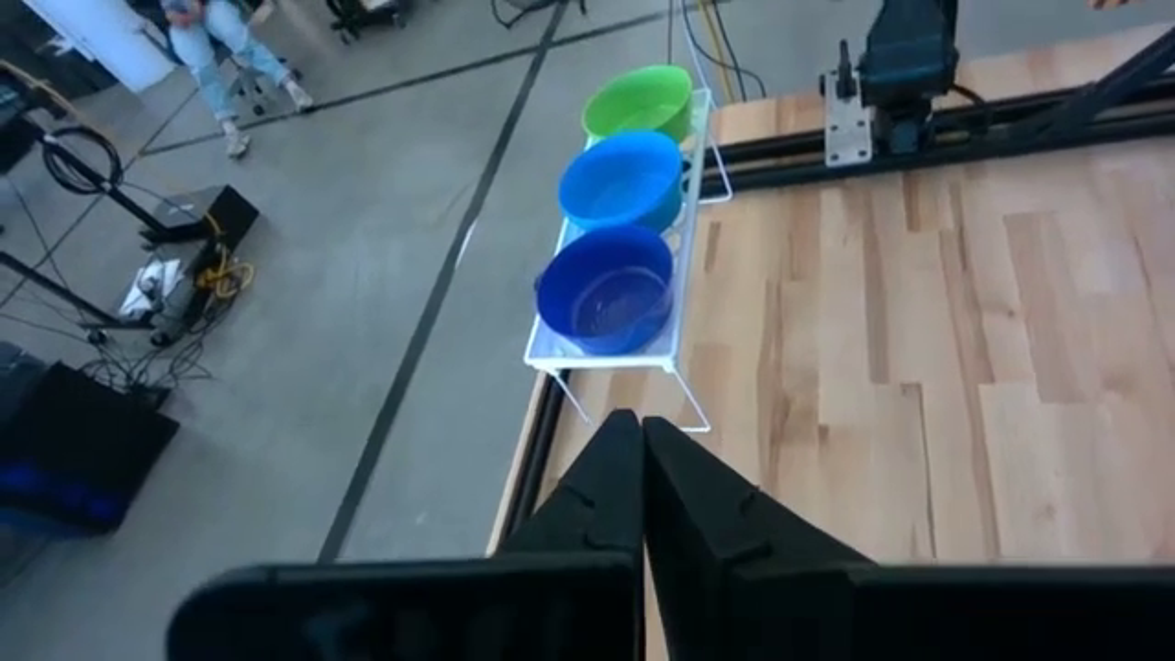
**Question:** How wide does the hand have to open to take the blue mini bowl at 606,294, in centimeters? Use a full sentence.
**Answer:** The blue mini bowl at 606,294 has a width of 11 centimeters.

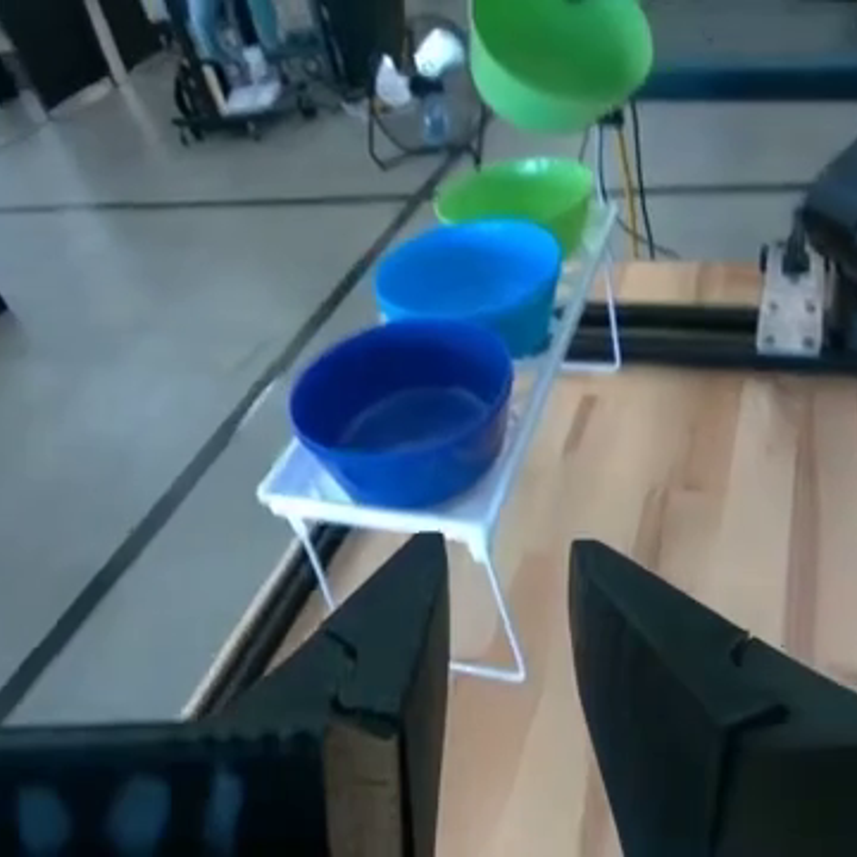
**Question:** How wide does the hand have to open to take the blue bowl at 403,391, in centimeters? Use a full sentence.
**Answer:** The blue bowl at 403,391 has a width of 11 centimeters.

